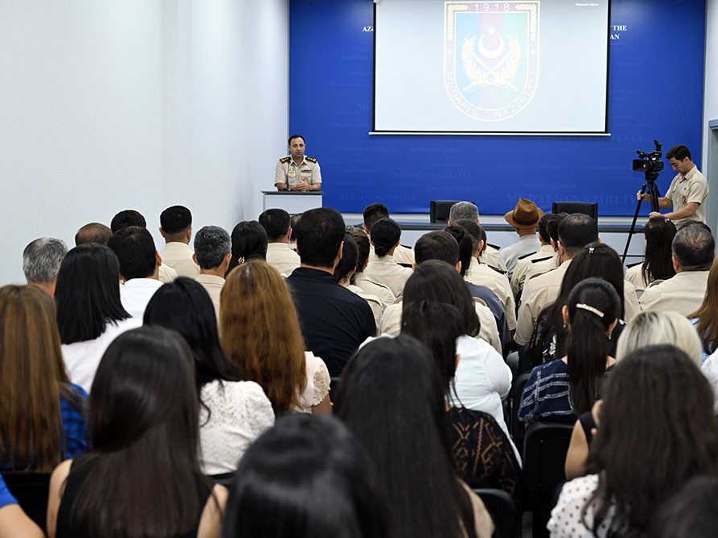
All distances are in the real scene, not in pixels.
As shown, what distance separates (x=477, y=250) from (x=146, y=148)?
315 centimetres

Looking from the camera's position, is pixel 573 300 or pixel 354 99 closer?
pixel 573 300

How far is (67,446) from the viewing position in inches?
86.2

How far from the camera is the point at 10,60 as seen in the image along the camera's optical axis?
5.07 meters

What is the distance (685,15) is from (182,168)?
7.23m

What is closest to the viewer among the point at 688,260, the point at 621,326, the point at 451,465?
the point at 451,465

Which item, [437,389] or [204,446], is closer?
[437,389]

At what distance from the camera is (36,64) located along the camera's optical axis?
17.7 ft

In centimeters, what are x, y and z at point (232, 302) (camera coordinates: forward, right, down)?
(267, -37, 10)

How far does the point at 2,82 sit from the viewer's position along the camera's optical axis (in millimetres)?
4972

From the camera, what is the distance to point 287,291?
8.92 ft

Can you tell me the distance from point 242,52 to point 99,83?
3.77 metres

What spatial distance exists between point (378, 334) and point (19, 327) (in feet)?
6.58

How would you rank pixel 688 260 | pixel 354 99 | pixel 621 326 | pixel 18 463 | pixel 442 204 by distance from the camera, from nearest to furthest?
1. pixel 18 463
2. pixel 621 326
3. pixel 688 260
4. pixel 442 204
5. pixel 354 99

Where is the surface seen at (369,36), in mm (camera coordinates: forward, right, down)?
(11999, 138, -3045)

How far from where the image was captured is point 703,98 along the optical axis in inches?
462

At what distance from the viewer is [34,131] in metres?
5.36

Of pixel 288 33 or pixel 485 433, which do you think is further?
pixel 288 33

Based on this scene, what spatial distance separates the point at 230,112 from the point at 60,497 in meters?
8.19

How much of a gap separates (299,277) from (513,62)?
28.2ft

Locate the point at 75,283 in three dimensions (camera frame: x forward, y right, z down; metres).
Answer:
(2.83, -0.87, 0.04)

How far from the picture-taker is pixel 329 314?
11.7 ft

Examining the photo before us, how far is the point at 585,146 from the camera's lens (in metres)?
11.7
